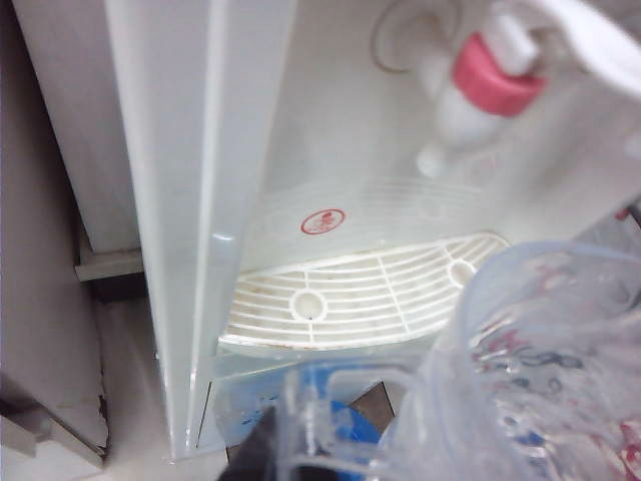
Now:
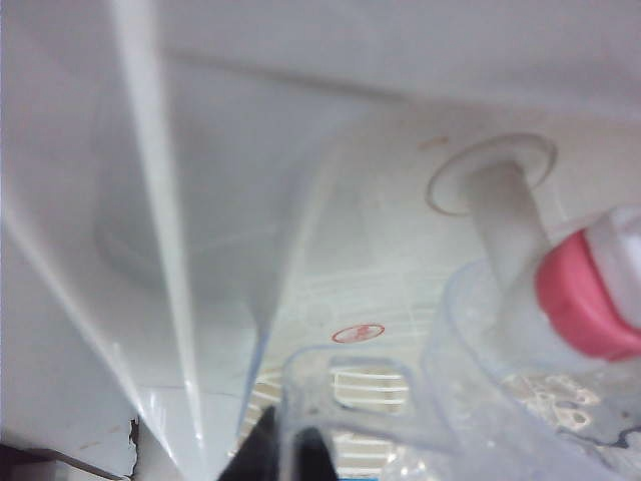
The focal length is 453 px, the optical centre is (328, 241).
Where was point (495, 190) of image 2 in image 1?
[423, 34]
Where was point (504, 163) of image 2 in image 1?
[428, 15]
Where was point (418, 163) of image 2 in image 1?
[364, 15]
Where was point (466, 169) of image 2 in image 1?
[400, 20]
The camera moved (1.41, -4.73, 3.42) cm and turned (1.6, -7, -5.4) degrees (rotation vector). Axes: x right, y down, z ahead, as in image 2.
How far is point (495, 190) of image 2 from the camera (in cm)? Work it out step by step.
Same point in image 1: (423, 34)
Lens distortion: small
Without the rotation = (423, 34) rotated by (-1.6, 7, 5.4) degrees = (500, 55)
Shift in y = 55 - 190 = -135 px
Pixels from centre = 55 - 241 = -186 px
Depth = (focal length * move down - pixels from centre * move ahead) / shift = (453 * (-4.73) - (-186) * 3.42) / (-135) = (-2142.69 - (-636.12)) / (-135) = -1506.57 / (-135) = 11.2 cm
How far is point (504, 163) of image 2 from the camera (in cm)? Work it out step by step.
Same point in image 1: (428, 15)
Lens distortion: small
Without the rotation = (428, 15) rotated by (-1.6, 7, 5.4) degrees = (507, 36)
Shift in y = 36 - 163 = -127 px
Pixels from centre = 36 - 241 = -205 px
Depth = (focal length * move down - pixels from centre * move ahead) / shift = (453 * (-4.73) - (-205) * 3.42) / (-127) = (-2142.69 - (-701.1)) / (-127) = -1441.59 / (-127) = 11.4 cm
